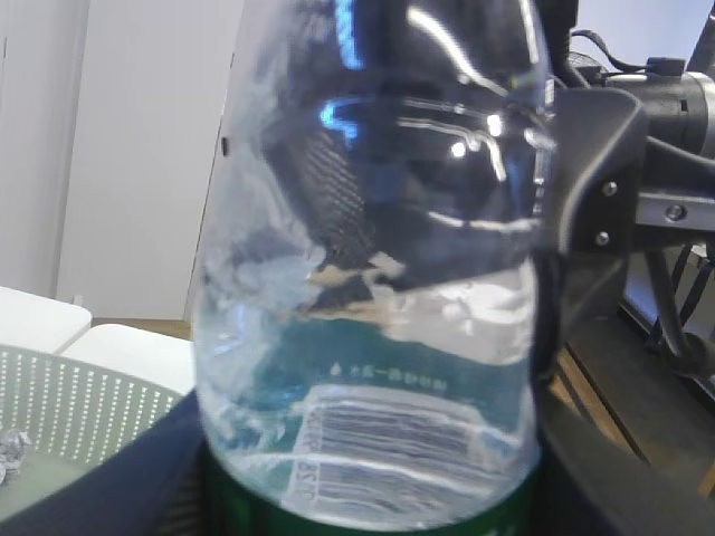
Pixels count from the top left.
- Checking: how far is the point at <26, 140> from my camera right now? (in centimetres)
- Roughly 138.3 centimetres.
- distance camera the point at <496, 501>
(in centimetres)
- About 7.5 centimetres from the camera.
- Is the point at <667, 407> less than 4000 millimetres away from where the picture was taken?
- yep
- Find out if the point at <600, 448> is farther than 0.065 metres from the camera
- yep
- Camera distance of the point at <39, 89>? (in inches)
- It's 54.4 inches away.
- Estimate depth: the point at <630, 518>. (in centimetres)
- 6.4 centimetres or so.
